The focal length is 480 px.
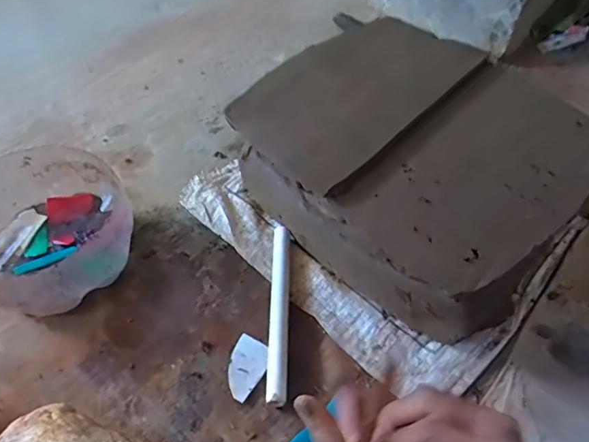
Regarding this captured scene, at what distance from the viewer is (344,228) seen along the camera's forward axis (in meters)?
0.584

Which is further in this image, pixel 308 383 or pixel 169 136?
pixel 169 136

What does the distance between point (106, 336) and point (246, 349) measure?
0.644 feet

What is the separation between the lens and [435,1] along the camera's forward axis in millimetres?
1085

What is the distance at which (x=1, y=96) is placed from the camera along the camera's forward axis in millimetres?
953

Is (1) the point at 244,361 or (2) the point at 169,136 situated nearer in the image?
(1) the point at 244,361

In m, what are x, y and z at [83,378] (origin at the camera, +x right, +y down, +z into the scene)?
(-0.277, 0.206, 0.615)

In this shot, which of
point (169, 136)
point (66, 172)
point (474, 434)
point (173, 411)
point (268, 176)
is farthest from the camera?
point (169, 136)

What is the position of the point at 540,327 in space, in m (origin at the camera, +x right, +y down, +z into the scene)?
(0.333, 0.144, 0.663)

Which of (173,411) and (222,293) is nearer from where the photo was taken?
(173,411)

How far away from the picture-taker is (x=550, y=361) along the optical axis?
63.7 cm

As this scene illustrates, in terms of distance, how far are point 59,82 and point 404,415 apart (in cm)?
96.0

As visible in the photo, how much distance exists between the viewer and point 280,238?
0.735m

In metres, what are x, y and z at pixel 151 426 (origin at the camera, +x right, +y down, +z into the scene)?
(-0.180, 0.257, 0.590)

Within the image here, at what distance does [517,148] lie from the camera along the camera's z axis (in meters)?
0.770

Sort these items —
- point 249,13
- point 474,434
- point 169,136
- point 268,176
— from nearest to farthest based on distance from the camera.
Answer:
point 474,434, point 268,176, point 169,136, point 249,13

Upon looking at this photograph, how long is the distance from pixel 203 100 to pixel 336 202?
51.5 centimetres

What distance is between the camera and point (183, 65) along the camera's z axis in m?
1.046

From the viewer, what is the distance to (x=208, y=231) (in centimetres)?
76.7

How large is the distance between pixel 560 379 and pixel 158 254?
0.584 m

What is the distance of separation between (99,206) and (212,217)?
183mm

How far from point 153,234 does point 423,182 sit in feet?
1.412

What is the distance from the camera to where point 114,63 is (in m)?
1.024
